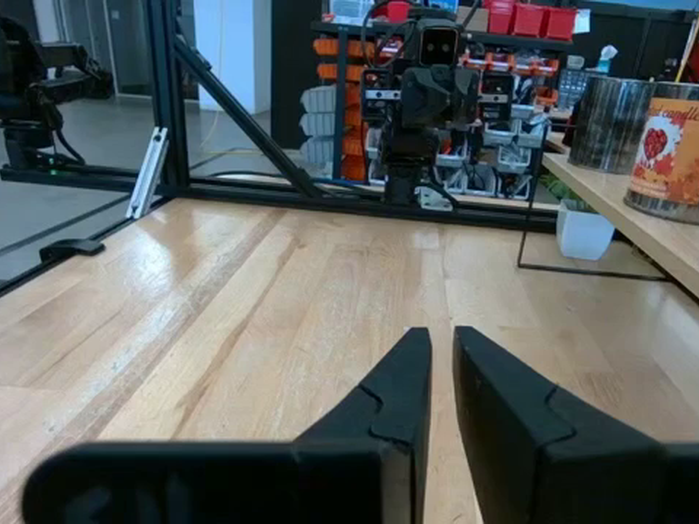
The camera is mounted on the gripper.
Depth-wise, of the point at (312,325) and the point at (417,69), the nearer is the point at (312,325).
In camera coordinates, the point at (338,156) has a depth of 293.6cm.
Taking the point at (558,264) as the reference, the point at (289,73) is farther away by 396.8cm.
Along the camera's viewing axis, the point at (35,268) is 52.8cm out.
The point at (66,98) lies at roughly 75.3cm from the camera.
